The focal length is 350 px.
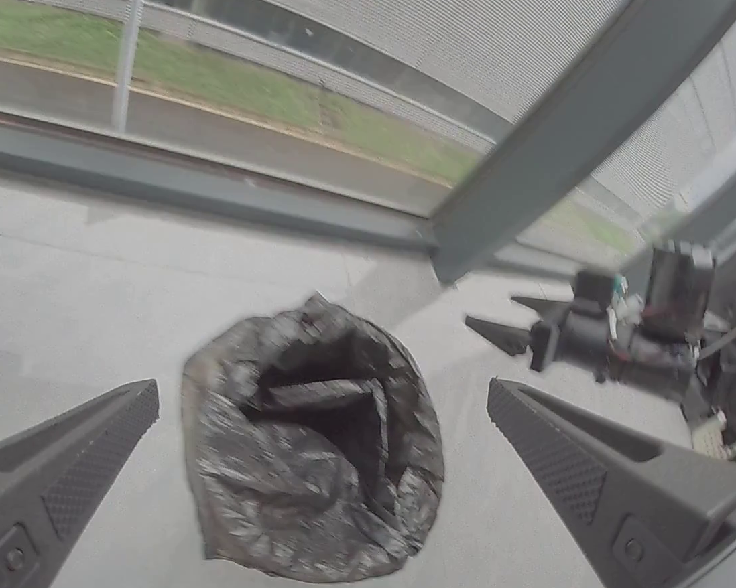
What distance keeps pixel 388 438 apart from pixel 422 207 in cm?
63.3

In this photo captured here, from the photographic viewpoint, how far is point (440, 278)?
0.868m

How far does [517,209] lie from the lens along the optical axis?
27.29 inches

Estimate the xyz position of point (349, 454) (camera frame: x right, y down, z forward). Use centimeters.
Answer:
(-1.6, 16.6, 35.6)

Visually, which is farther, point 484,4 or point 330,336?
point 484,4

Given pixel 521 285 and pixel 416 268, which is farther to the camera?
pixel 521 285

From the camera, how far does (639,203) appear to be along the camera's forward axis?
45.90 inches

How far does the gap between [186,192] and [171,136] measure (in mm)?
112

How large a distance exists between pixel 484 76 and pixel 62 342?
810mm

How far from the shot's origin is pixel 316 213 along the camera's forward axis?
674 mm

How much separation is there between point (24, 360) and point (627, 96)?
3.314 ft

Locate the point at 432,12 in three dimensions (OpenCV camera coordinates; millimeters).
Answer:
(115, -425, 427)

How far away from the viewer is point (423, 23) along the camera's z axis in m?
0.441

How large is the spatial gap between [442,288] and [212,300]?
0.545 m

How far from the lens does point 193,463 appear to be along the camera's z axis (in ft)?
0.759

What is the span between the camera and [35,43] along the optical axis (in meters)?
0.280

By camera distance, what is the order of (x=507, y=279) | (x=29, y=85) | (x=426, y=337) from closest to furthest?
(x=29, y=85) → (x=426, y=337) → (x=507, y=279)

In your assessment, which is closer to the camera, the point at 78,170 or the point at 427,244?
the point at 78,170

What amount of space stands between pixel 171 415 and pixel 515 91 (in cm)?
81.3

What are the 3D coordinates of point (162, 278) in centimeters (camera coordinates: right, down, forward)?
(-31.5, -1.2, 48.6)

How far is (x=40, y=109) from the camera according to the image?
0.373m

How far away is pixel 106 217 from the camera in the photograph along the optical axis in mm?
462

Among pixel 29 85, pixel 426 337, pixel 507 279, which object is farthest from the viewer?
pixel 507 279
